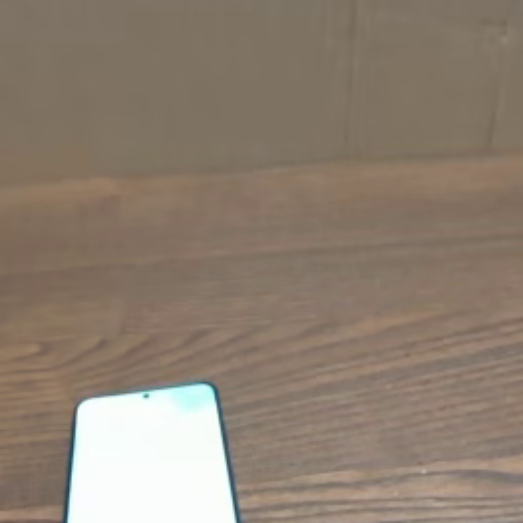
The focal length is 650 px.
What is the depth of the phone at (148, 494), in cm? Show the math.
True size: about 7.6 cm
Endpoints: (68, 494), (235, 494)
Apparent size = 235 - 68 = 167 px
Distance = focal length * true size / apparent size = 650 * 7.6 / 167 = 29.6 cm
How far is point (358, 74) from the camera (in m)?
0.603
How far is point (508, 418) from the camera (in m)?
0.338
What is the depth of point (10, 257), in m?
0.495
